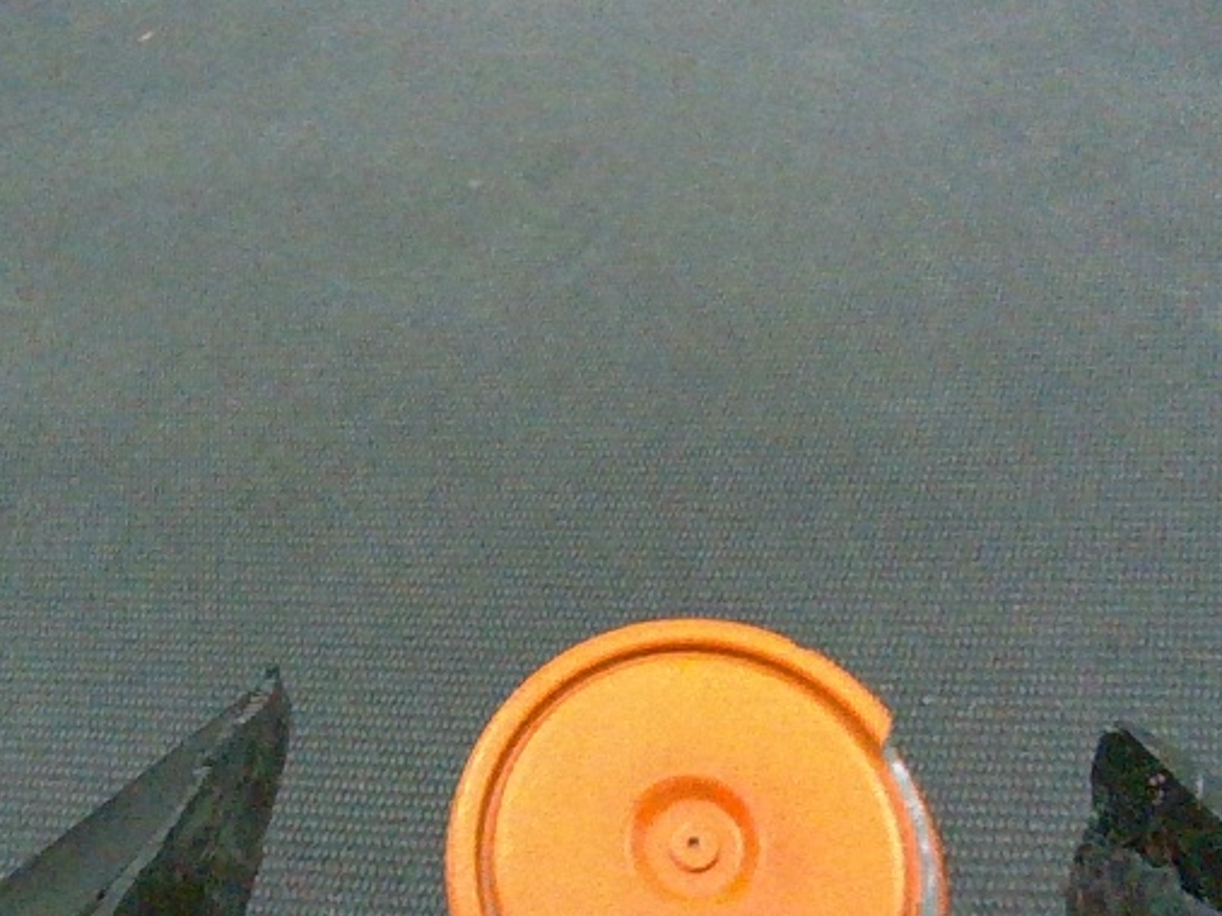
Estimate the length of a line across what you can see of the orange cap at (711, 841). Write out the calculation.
Real size ≈ 4.5 cm
Opposite edges: (449, 841), (936, 841)
Size in pixels = 936 − 449 = 487 px
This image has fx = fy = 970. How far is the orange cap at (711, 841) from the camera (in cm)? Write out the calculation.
Distance = focal length × real size ÷ size in pixels = 970 × 4.5 ÷ 487 = 9.0 cm
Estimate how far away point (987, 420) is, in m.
0.218
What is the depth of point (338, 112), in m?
0.335
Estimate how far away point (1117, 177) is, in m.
0.273
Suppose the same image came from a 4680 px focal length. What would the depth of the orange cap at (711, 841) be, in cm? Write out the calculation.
Distance = focal length × real size ÷ size in pixels = 4680 × 4.5 ÷ 487 = 43.2 cm
